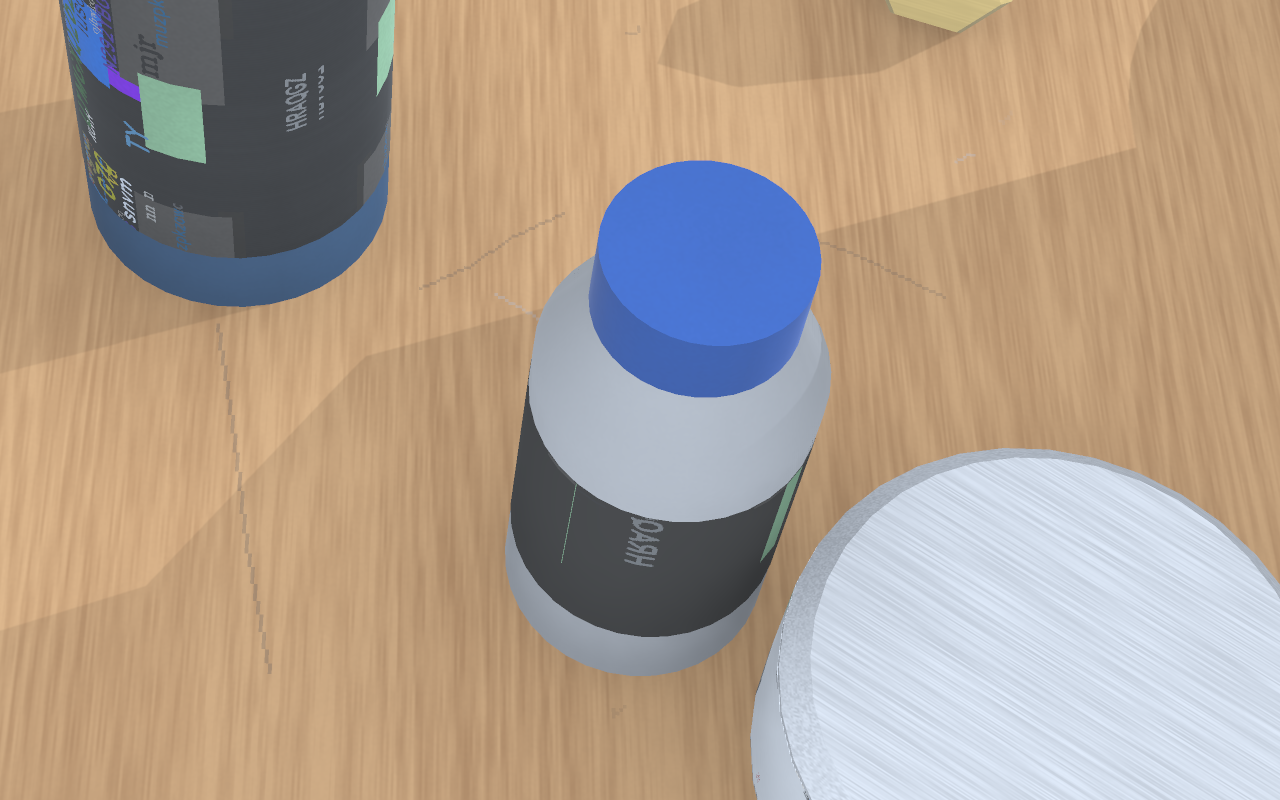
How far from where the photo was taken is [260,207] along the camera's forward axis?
1.215ft

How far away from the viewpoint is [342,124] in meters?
0.364

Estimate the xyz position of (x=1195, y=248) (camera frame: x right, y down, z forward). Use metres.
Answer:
(0.104, -0.028, 0.425)

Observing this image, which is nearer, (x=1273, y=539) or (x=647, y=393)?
(x=647, y=393)

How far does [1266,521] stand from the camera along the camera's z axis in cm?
39.6

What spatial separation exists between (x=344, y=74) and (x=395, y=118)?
66 millimetres

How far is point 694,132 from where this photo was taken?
0.426 m

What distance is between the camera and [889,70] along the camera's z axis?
43.9 centimetres

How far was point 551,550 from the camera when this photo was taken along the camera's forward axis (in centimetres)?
34.4

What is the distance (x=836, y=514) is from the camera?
38.6cm

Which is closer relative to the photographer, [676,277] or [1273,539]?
[676,277]

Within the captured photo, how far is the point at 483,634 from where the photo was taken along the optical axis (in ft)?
1.205

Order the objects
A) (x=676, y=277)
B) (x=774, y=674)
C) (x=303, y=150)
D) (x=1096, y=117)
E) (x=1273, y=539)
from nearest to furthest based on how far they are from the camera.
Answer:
(x=676, y=277) → (x=774, y=674) → (x=303, y=150) → (x=1273, y=539) → (x=1096, y=117)

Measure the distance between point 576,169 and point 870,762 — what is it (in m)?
0.139

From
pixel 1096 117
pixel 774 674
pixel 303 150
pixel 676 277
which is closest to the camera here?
pixel 676 277

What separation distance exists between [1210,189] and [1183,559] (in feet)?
0.357

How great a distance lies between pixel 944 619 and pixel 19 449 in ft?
0.506

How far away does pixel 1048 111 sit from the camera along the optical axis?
1.438ft

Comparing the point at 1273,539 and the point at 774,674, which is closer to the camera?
the point at 774,674

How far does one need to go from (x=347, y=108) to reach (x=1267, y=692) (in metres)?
0.168

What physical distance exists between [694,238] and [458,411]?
0.097 meters

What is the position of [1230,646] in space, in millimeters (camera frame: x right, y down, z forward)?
(89, 37, 342)

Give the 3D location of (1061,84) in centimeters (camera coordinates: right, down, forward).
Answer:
(8.2, -6.1, 44.2)
